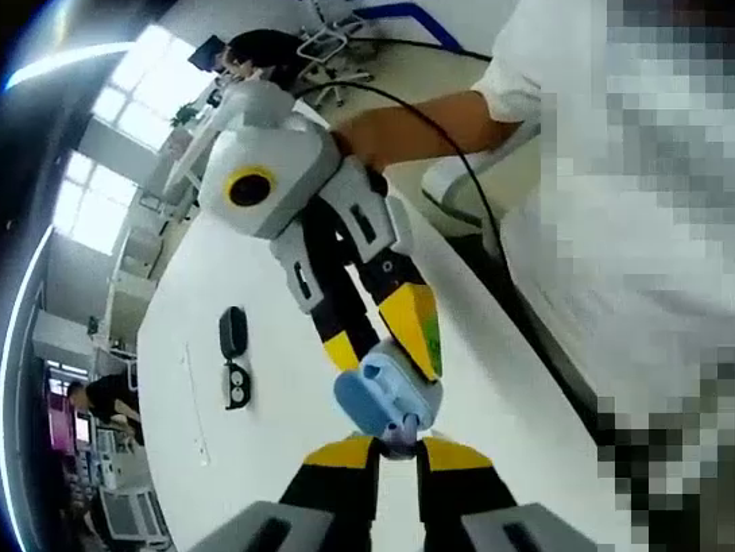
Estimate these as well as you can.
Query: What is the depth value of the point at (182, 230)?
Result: around 130.1 inches
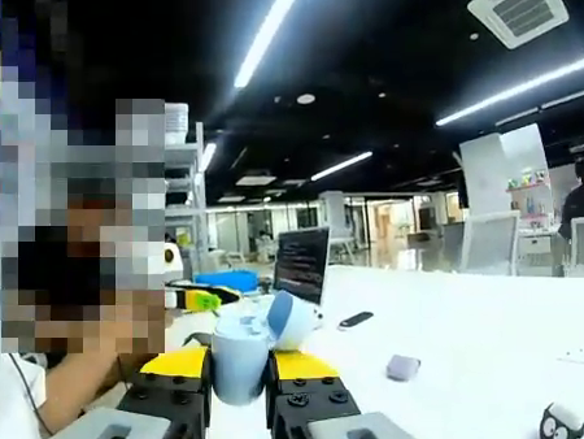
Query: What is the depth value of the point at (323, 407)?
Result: around 2.7 inches
